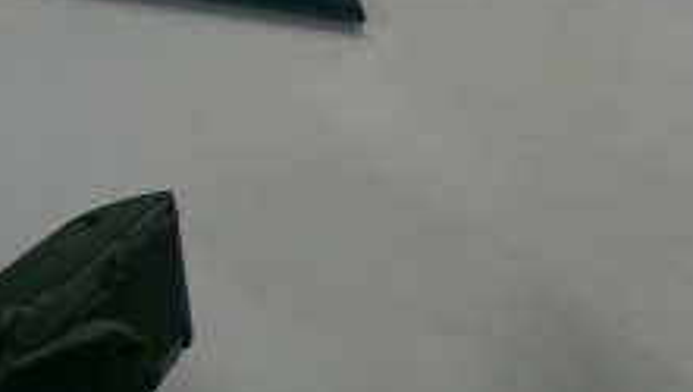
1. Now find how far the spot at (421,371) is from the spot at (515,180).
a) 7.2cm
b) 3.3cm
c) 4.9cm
c
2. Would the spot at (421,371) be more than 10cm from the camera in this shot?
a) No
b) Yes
b
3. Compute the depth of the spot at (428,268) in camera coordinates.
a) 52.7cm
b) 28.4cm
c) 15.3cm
c
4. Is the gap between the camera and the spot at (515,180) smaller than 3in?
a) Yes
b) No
b
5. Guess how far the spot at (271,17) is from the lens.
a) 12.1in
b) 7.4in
b
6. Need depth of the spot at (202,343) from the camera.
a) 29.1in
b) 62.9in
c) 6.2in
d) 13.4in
c
